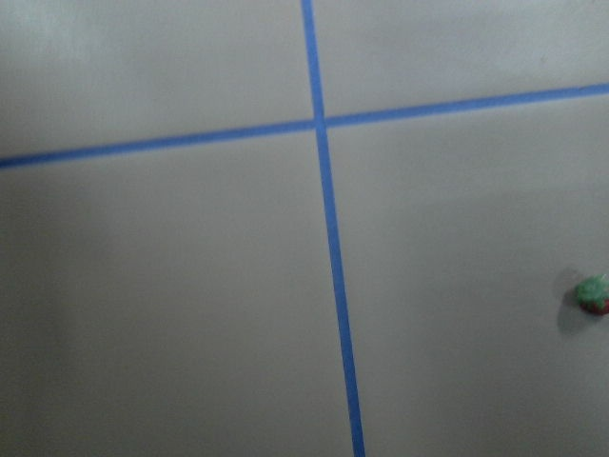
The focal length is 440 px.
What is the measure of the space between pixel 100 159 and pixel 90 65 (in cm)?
8.7

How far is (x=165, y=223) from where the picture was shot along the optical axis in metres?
0.395

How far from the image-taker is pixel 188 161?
39.7 centimetres

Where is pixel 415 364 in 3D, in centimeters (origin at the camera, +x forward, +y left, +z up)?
(38.5, -9.6, -11.6)

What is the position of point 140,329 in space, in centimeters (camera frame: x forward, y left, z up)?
(39.1, 14.5, -8.7)

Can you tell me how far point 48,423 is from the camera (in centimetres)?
38.9

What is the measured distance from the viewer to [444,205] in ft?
1.281

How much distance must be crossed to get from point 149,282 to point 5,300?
0.132m

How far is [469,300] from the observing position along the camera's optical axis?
0.386 metres

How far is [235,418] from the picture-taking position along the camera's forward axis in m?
0.386

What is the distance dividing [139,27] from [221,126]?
119mm

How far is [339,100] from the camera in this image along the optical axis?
396 millimetres

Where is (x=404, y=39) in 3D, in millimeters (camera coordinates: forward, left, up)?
(398, -90, 172)

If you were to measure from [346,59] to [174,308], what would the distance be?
27.0 centimetres

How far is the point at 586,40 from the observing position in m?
0.394

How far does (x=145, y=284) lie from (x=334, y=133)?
215 mm

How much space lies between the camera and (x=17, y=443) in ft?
1.274
